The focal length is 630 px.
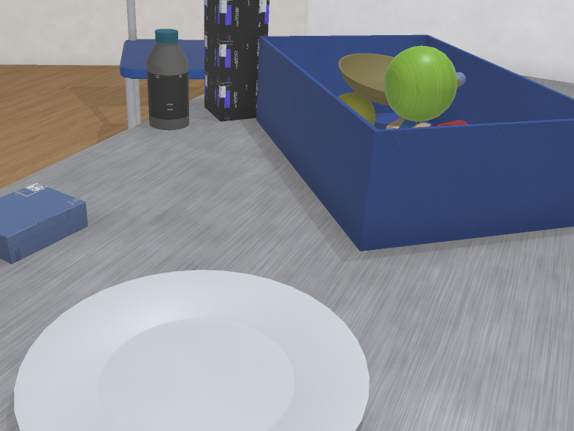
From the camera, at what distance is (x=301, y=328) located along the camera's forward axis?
472mm

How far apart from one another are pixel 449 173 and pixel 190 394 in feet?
1.045

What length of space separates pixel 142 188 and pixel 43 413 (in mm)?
350

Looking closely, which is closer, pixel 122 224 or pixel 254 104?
pixel 122 224

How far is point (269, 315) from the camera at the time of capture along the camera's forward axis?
486 millimetres

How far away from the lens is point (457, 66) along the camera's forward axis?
86.4 cm

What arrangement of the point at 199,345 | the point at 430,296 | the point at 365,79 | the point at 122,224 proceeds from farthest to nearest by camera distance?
the point at 365,79, the point at 122,224, the point at 430,296, the point at 199,345

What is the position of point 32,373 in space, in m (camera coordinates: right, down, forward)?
(-0.164, 0.102, 0.406)

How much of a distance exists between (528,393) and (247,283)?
224 millimetres

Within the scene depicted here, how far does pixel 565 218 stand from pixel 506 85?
0.195 metres

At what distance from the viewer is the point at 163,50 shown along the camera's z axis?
2.690 feet

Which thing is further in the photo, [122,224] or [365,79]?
[365,79]

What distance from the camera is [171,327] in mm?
474

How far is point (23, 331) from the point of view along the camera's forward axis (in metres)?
0.467

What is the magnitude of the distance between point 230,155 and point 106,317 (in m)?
0.364

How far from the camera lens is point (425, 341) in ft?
1.587

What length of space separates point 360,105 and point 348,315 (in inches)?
14.98

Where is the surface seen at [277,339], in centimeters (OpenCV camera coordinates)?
(-0.7, 9.2, 46.8)

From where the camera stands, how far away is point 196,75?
1.910 metres

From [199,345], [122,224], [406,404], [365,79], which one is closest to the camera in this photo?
[406,404]

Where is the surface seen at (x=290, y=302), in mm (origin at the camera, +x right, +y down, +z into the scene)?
(3, 68, 495)

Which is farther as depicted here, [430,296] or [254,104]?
[254,104]

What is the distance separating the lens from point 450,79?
2.120ft
